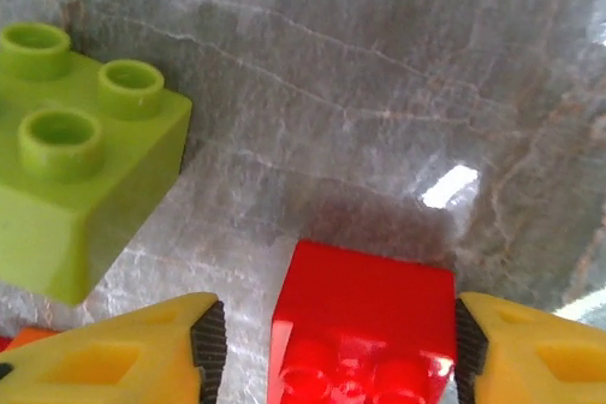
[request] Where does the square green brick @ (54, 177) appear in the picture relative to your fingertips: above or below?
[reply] In the picture, the square green brick @ (54, 177) is above the fingertips.
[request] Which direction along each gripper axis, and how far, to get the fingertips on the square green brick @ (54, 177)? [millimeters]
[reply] 35 millimetres to the left, 43 millimetres up and 20 millimetres back, relative to the hand.
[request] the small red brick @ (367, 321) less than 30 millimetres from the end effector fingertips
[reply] yes
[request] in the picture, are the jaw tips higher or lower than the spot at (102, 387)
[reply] The jaw tips are higher in the picture.
